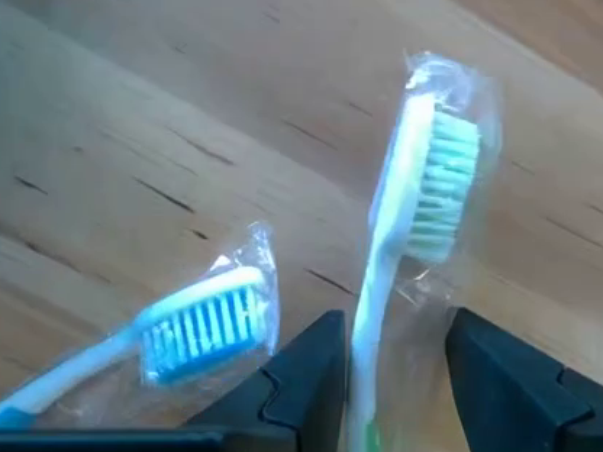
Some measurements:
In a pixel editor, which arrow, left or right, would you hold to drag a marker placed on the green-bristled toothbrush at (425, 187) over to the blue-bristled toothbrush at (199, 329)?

left

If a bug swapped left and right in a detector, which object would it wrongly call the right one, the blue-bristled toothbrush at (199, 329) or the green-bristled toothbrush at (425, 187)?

the blue-bristled toothbrush

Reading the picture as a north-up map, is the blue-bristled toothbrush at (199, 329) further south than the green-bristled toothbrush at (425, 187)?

yes

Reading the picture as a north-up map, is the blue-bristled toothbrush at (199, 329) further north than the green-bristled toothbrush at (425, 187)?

no

